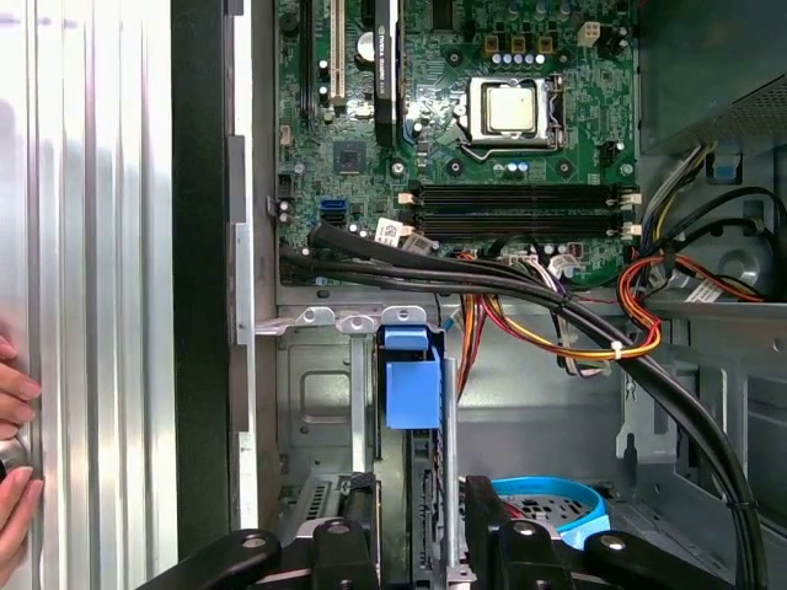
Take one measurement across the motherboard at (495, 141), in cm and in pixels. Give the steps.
Real size ≈ 24.2 cm
Edges: (278, 141), (633, 141)
Size in the image = 633 - 278 = 355 px
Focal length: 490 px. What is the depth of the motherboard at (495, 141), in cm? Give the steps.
Distance = focal length · real size / size in the image = 490 · 24.2 / 355 = 33.4 cm
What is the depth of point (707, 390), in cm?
32.8
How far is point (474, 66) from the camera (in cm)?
32.8
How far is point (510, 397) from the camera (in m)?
0.346
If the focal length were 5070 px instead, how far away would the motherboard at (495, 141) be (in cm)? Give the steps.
Distance = focal length · real size / size in the image = 5070 · 24.2 / 355 = 345.6 cm
